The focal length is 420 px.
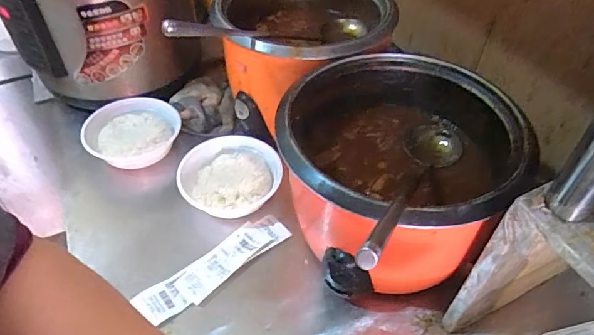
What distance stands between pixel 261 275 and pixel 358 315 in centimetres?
14.2

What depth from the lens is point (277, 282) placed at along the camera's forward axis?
586mm

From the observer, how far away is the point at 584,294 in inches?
21.61

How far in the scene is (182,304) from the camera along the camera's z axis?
553 millimetres

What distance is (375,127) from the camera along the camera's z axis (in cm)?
57.2

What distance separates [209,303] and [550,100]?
22.77 inches

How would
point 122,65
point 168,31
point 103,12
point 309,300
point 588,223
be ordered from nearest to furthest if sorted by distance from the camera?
point 588,223 → point 168,31 → point 309,300 → point 103,12 → point 122,65

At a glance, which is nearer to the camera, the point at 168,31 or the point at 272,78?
the point at 168,31

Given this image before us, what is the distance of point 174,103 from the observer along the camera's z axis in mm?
740

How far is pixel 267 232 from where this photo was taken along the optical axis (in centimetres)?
62.7

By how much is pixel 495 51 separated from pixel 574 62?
0.140 m

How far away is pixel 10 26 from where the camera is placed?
2.181ft

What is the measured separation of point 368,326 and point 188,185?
33.0 centimetres

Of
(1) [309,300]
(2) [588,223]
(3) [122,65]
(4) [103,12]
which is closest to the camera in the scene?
(2) [588,223]

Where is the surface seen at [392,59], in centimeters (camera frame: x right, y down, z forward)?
(12.6, -14.2, 55.7)

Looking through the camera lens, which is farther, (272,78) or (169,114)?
(169,114)

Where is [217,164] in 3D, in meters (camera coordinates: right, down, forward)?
(-0.128, -0.006, 0.674)

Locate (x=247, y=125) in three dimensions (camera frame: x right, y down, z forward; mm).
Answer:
(-80, -67, 682)

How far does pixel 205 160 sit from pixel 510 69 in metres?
0.521

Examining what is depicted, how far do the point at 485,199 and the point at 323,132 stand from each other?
0.222m

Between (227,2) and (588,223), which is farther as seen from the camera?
(227,2)

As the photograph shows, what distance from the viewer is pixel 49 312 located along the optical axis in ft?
0.962

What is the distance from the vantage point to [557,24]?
60.2 centimetres
